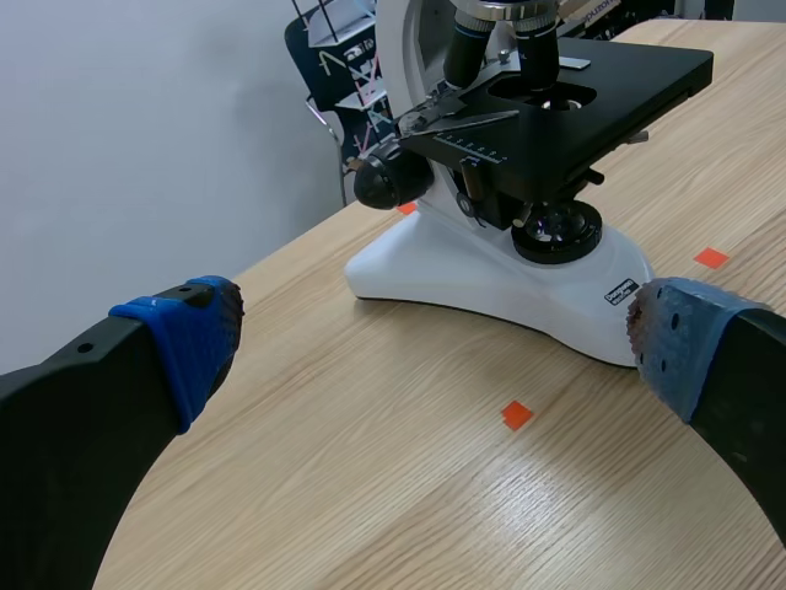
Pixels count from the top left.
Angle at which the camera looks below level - 40°
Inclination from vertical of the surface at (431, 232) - 71°
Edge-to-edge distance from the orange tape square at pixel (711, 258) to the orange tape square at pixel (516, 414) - 0.19 metres
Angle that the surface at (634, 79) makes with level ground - 5°
